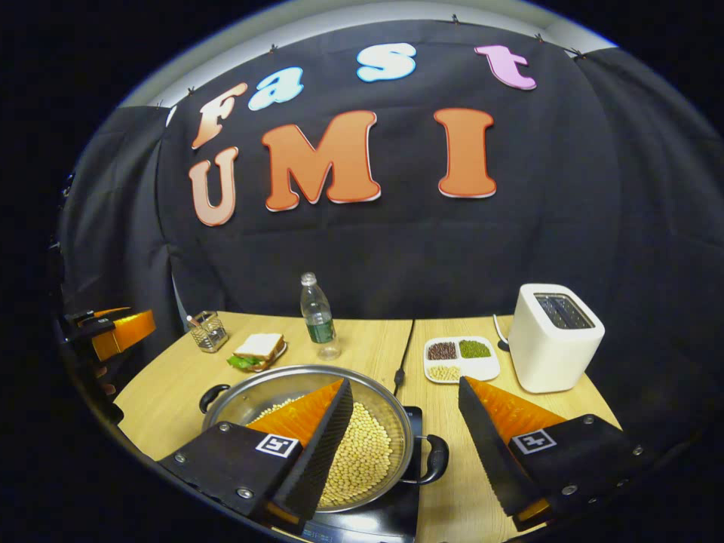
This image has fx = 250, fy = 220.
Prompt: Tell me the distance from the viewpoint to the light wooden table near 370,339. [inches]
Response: It's 25.2in away.

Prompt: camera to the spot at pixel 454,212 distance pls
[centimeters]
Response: That's 60.0cm.

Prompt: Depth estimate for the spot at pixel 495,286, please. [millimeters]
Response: Roughly 663mm.

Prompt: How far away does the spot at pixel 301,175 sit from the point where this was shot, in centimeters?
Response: Close to 64.2cm.

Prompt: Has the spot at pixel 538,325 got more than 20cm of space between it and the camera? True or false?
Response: true

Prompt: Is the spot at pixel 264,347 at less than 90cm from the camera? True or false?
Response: true

